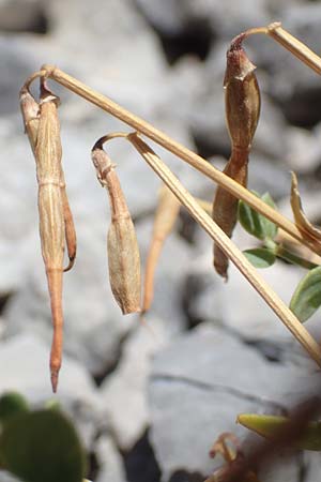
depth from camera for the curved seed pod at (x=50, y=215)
It's about 0.148 metres away.
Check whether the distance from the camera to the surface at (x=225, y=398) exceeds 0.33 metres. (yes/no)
no
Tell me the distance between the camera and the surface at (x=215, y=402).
0.204 metres or so.
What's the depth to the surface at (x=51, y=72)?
I'd say 0.151 metres.
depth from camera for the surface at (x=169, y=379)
It's about 0.218 metres away.
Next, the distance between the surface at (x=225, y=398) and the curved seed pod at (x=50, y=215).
Around 0.063 metres.
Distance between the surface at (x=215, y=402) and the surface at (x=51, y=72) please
About 0.067 metres apart.
